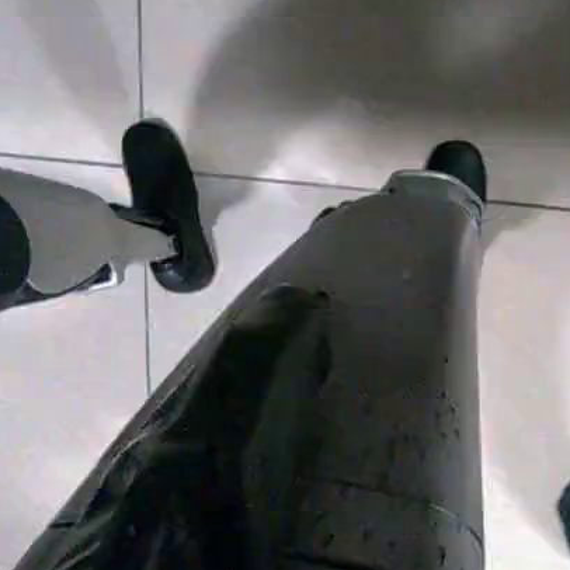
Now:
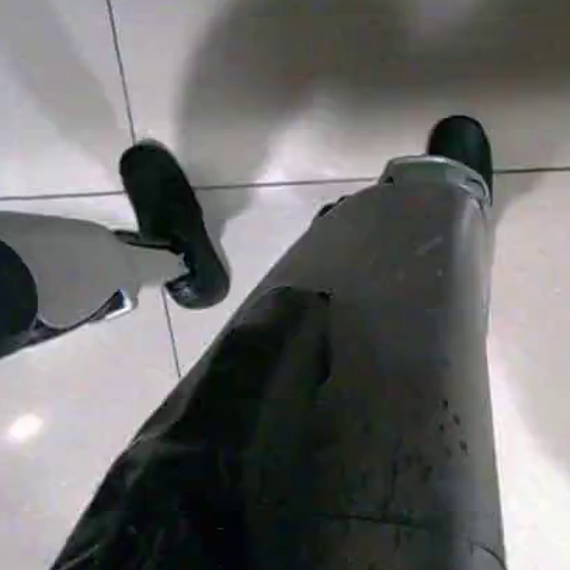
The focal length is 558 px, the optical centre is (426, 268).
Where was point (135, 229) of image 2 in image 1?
[128, 204]
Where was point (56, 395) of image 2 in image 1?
[18, 360]
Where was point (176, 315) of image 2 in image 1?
[156, 296]
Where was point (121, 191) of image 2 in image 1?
[119, 165]
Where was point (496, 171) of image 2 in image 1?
[489, 201]
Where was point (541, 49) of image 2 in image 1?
[552, 92]
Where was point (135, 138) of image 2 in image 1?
[143, 115]
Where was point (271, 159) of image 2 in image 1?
[275, 156]
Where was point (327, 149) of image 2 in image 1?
[332, 156]
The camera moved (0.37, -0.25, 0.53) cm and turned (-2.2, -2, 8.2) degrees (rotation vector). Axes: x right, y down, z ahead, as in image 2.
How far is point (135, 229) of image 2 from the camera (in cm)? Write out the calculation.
Same point in image 1: (128, 204)
Lens distortion: small
Without the rotation = (128, 204) rotated by (2.2, 2, -8.2) degrees = (144, 225)
Shift in x = 144 − 135 = 9 px, too small to triangulate
Estimated depth ≈ 41.9 cm
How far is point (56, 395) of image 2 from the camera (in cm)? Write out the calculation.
Same point in image 1: (18, 360)
Lens distortion: small
Without the rotation = (18, 360) rotated by (2.2, 2, -8.2) degrees = (65, 390)
Shift in x = 65 − 56 = 9 px, too small to triangulate
Estimated depth ≈ 47.4 cm
